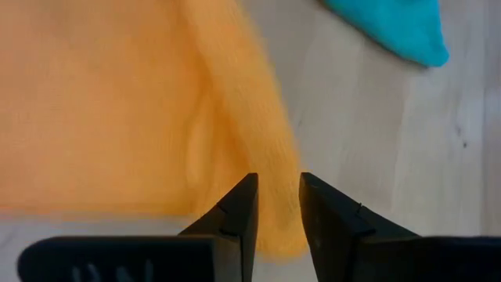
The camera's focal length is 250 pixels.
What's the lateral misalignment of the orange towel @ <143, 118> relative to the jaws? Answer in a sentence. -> The lateral move that lines the hand up with the orange towel @ <143, 118> is 7.1 centimeters left.
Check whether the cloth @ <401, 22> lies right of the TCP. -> yep
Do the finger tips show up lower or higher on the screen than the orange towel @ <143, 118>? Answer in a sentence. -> The finger tips are lower in the photo.
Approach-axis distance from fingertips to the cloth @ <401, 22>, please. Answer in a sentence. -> Moving straight along its axis, the tool tip reaches the level of the cloth @ <401, 22> after 12.7 centimeters.
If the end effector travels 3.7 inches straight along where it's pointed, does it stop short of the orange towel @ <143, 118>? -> nope
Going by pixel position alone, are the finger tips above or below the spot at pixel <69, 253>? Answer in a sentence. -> In the picture, the finger tips are above the spot at pixel <69, 253>.
